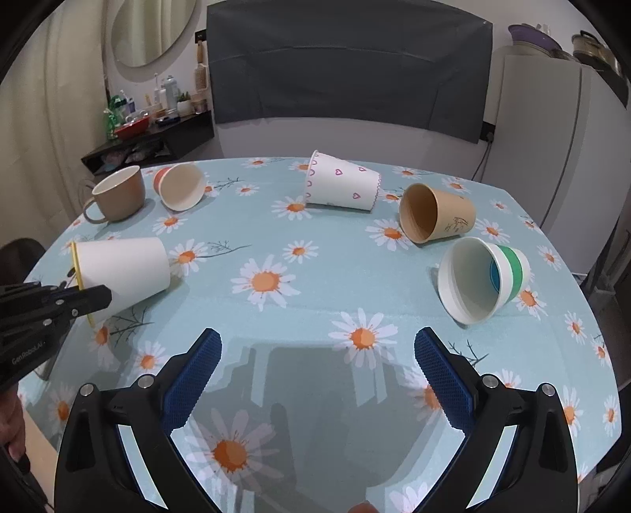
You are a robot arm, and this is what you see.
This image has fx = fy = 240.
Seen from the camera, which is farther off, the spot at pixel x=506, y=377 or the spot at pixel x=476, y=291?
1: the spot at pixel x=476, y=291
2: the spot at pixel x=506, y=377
1
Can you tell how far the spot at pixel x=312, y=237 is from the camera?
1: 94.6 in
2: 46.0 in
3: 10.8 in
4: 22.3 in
3
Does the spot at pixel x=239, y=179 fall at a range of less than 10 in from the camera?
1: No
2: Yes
1
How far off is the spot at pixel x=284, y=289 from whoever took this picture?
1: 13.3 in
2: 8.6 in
2
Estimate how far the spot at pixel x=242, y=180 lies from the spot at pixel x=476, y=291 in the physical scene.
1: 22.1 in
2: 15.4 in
2
